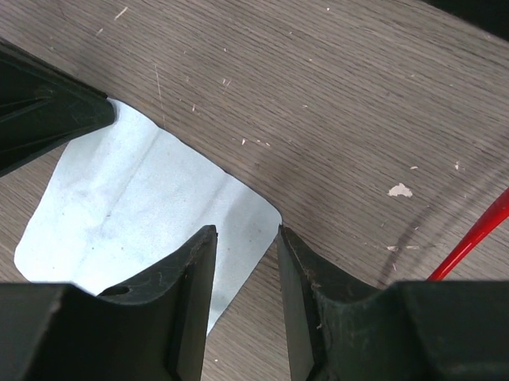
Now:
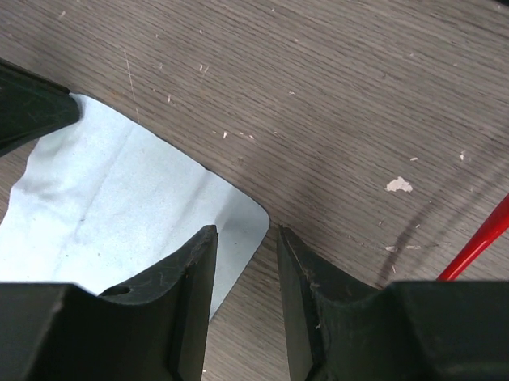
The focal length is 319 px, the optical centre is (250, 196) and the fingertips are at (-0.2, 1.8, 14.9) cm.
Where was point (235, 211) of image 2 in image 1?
[250, 211]
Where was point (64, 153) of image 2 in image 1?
[97, 153]
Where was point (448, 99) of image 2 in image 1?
[445, 115]
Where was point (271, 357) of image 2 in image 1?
[279, 347]
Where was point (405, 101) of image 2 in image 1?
[407, 116]
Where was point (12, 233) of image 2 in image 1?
[41, 226]
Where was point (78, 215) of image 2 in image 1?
[105, 211]
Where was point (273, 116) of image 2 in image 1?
[288, 126]
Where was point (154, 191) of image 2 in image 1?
[177, 191]
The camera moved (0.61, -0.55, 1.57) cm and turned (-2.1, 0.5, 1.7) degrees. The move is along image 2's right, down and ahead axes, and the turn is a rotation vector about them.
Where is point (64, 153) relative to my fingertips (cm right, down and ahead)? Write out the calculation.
Same point in image 1: (97, 153)
Lens distortion: small
With the camera's turn undone = (97, 153) rotated by (2.1, -0.5, -1.7) degrees = (91, 145)
Parallax in x = 91 - 64 = 27 px
Pixels from centre = 91 - 250 = -159 px
Depth = (focal length * move right - pixels from centre * move ahead) / parallax = (319 * 0.61 - (-159) * 1.57) / 27 = (194.59 - (-249.63)) / 27 = 444.22 / 27 = 16.5 cm
Right of the camera = (x - centre x) * depth / focal length = (64 - 250) * 16.5 / 319 = -9.6 cm
Down from the camera = (y - centre y) * depth / focal length = (153 - 196) * 16.5 / 319 = -2.2 cm
Offset = (right, down, depth) - fingertips = (-9.6, -2.2, 16.5) - (-0.2, 1.8, 14.9) = (-9.4, -4.0, 1.6) cm
Between the fingers? no
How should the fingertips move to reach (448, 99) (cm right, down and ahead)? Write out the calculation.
Same point in image 1: (445, 115)
Lens distortion: small
With the camera's turn undone = (445, 115) rotated by (2.1, -0.5, -1.7) degrees = (441, 97)
Parallax in x = 441 - 448 = -7 px, too small to triangulate
Depth by eye ~ 13.1 cm
Right of the camera ~ 8.3 cm
Down from the camera ~ -4.0 cm
Offset = (right, down, depth) - fingertips = (8.3, -4.0, 13.1) - (-0.2, 1.8, 14.9) = (8.5, -5.8, -1.8) cm
Between the fingers? no
